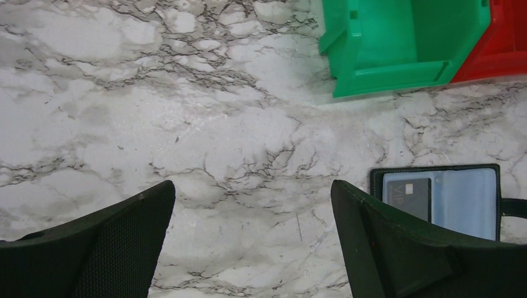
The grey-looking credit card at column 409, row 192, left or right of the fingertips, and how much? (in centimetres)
It comes to 16.4 centimetres to the right.
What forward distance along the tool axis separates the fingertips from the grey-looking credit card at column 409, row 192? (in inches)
2.8 inches from the fingertips.
